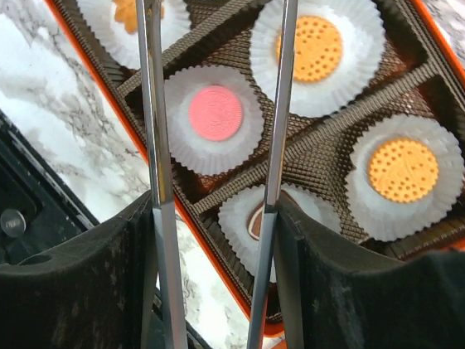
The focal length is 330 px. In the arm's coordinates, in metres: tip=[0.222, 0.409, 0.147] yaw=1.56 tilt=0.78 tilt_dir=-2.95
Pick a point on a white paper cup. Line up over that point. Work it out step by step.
White paper cup: pixel (389, 220)
Spot straight below the gripper: (246, 170)
Error right in the image ≈ 0.105 m
Error up in the image ≈ -0.043 m
Image right, in the arm's axes = (cos(yaw), sin(yaw)) = (cos(1.56), sin(1.56)) = (0.011, 1.000)
Image up, in the arm's axes = (-sin(yaw), cos(yaw)) = (-1.000, 0.011)
Move = error right × image right + error up × image up = 0.105 × (0.011, 1.000) + (-0.043) × (-1.000, 0.011) = (0.044, 0.105) m
Target = tip + move = (0.222, 0.409) + (0.044, 0.105) = (0.266, 0.514) m
Length of the move = √(0.044² + 0.105²) = 0.114 m
Lined up before the move (within 0.02 m)? 0.114 ≥ 0.02, so no
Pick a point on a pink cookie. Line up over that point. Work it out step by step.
Pink cookie: pixel (215, 109)
Spot straight below the gripper: (246, 170)
Error right in the image ≈ -0.028 m
Error up in the image ≈ 0.045 m
Image right, in the arm's axes = (cos(yaw), sin(yaw)) = (cos(1.56), sin(1.56)) = (0.011, 1.000)
Image up, in the arm's axes = (-sin(yaw), cos(yaw)) = (-1.000, 0.011)
Move = error right × image right + error up × image up = -0.028 × (0.011, 1.000) + 0.045 × (-1.000, 0.011) = (-0.045, -0.028) m
Target = tip + move = (0.222, 0.409) + (-0.045, -0.028) = (0.177, 0.381) m
Length of the move = √((-0.045)² + (-0.028)²) = 0.053 m
Lined up before the move (within 0.02 m)? 0.053 ≥ 0.02, so no
